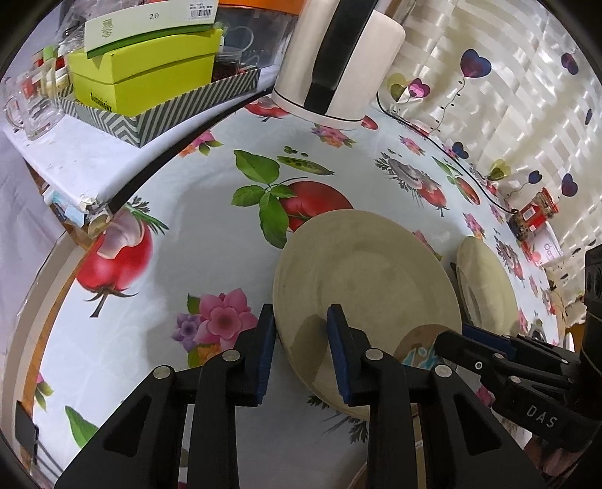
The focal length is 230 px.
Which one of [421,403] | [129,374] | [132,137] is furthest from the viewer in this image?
[132,137]

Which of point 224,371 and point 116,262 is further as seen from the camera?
point 116,262

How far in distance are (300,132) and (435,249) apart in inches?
7.80

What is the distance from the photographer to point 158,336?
0.11 m

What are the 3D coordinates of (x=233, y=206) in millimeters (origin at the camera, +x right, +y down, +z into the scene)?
(-49, -34, 166)

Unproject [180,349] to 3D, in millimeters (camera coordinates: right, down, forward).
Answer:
(-67, 54, 110)

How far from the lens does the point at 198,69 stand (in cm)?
19.8

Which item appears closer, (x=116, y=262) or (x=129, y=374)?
(x=129, y=374)

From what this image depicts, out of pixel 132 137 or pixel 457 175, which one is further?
pixel 457 175

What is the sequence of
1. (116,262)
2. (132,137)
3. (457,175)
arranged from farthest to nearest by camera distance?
(457,175)
(132,137)
(116,262)

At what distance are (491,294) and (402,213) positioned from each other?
15.5 cm

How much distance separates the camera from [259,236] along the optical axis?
6.30 inches

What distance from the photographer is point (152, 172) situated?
182 mm

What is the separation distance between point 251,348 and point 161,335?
0.219 feet

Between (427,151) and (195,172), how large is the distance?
395mm

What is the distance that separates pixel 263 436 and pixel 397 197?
248 millimetres

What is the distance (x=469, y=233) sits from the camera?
25.7cm

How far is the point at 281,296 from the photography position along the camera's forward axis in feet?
0.39

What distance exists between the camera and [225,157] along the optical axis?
190 mm

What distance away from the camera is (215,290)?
133 millimetres

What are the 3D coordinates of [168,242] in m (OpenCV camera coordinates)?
(-0.088, -0.007, 0.138)

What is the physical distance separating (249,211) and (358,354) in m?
0.13

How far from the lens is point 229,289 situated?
0.14 metres
